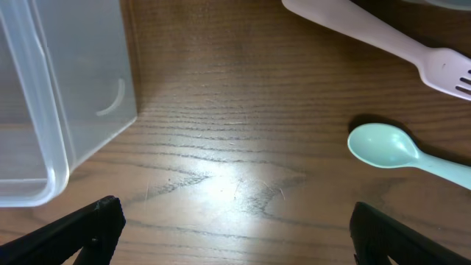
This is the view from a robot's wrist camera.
To tow the teal spoon at (381, 146) closer to the centre of the photo, which side of it should the rope be tied to, left or right? Answer in JSON. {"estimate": "left"}
When a scanner sweeps this picture from top to bottom, does it reach the white fork at (444, 66) earlier than the teal spoon at (381, 146)? Answer in JSON. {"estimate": "yes"}
